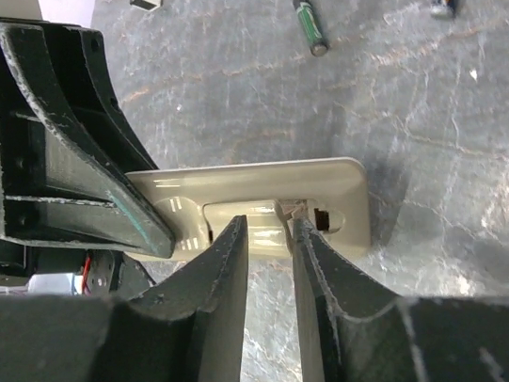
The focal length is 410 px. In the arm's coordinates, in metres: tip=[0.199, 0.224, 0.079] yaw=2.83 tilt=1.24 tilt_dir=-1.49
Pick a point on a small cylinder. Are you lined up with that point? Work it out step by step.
Small cylinder: at (316, 41)
Spot straight below the gripper: (362, 227)
Gap right in the image ≈ -0.034 m
Gap up in the image ≈ 0.109 m
Image right, in the arm's axes = (cos(yaw), sin(yaw)) = (cos(2.83), sin(2.83)) = (-0.952, 0.307)
Image up, in the arm's axes = (-sin(yaw), cos(yaw)) = (-0.307, -0.952)
Move = gap right × image right + gap up × image up = -0.034 × (-0.952, 0.307) + 0.109 × (-0.307, -0.952) = (-0.001, -0.114) m
Goal = tip + move = (0.199, 0.224) + (-0.001, -0.114) = (0.198, 0.110) m
Distance to move = √((-0.001)² + (-0.114)²) = 0.114 m
Lined up (within 0.02 m)? 0.114 ≥ 0.02, so no
